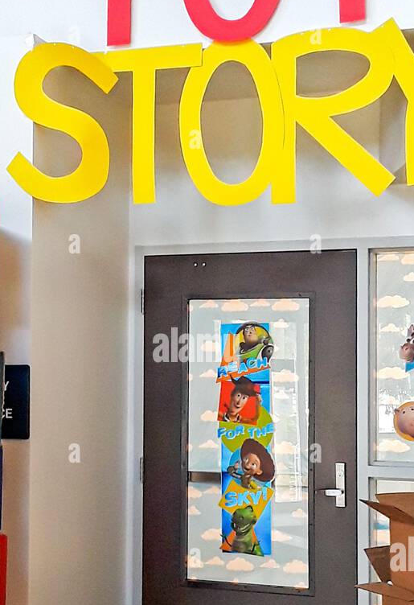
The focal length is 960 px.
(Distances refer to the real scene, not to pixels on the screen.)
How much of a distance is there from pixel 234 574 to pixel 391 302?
138 cm

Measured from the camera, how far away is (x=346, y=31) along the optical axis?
342cm

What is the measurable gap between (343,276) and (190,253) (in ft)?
2.32

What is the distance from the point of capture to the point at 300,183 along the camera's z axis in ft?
14.1

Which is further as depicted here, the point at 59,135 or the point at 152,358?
the point at 152,358

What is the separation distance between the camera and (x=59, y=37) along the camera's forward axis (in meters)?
3.79

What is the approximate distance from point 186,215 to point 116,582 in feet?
5.59

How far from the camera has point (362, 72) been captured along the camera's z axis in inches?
152

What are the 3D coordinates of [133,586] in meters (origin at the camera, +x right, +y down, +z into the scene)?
(-0.34, 1.31, 4.34)

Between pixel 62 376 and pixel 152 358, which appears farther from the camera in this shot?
pixel 152 358

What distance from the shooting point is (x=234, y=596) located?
4165mm

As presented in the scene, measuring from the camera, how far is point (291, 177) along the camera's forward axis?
338 cm

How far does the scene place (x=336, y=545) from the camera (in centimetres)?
407

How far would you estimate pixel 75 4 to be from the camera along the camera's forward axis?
12.4 ft

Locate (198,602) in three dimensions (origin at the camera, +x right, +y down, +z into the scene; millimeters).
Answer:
(-39, 1350, 4210)

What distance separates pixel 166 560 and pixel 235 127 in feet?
6.53

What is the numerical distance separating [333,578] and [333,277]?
1.30m

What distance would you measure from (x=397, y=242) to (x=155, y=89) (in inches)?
47.8

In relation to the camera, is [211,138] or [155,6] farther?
[211,138]

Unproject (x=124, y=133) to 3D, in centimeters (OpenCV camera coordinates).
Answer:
(-38, -78, 452)

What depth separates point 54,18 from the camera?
3.80 metres
